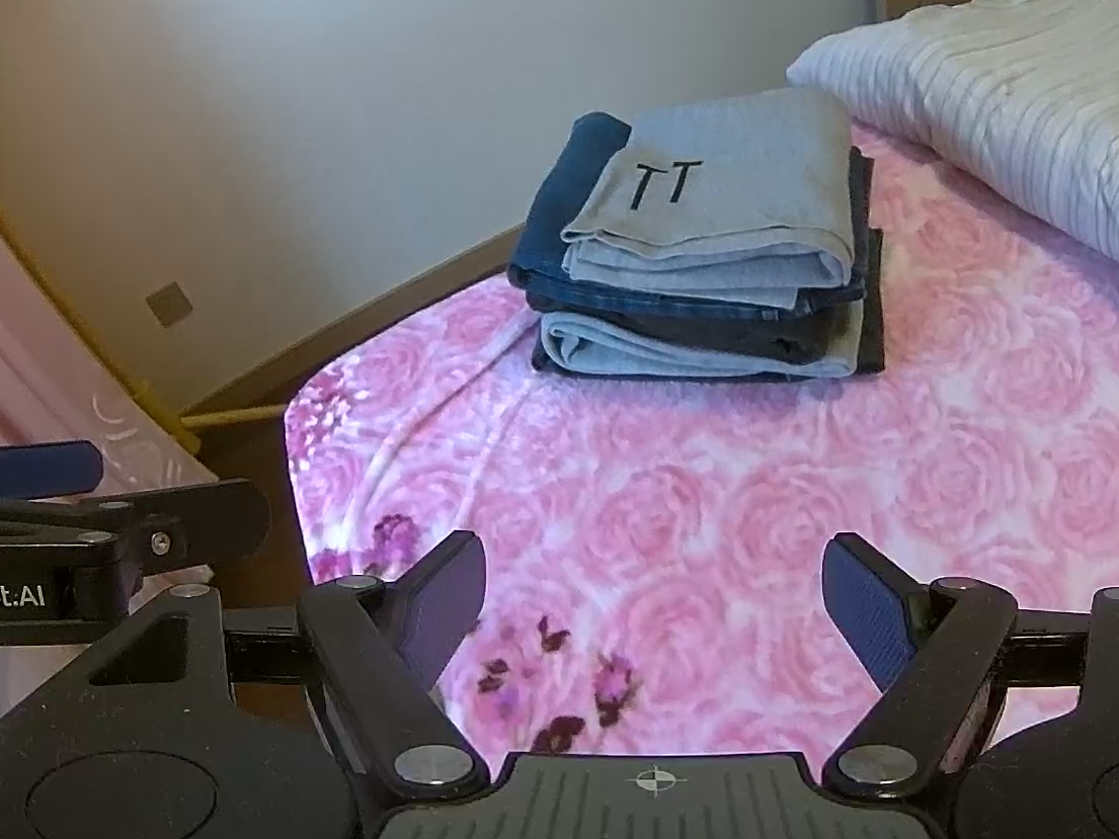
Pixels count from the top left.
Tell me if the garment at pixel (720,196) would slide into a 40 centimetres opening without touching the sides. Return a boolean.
true

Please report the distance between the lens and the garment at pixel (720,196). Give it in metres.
around 0.577 metres

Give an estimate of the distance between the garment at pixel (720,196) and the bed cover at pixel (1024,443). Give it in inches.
around 12.3 inches

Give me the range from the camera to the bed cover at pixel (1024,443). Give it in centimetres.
around 55.3 centimetres

